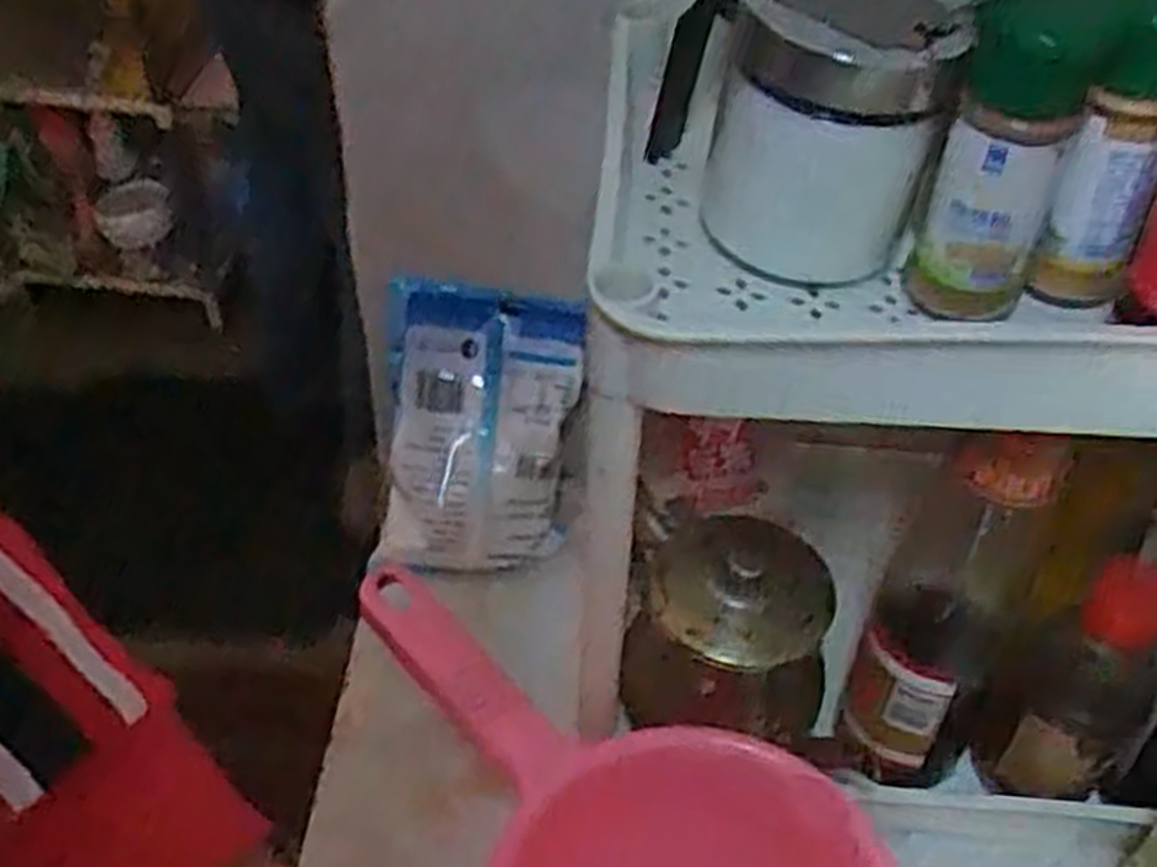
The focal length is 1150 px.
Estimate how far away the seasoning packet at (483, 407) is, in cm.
63.2
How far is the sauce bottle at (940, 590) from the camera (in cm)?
48.2
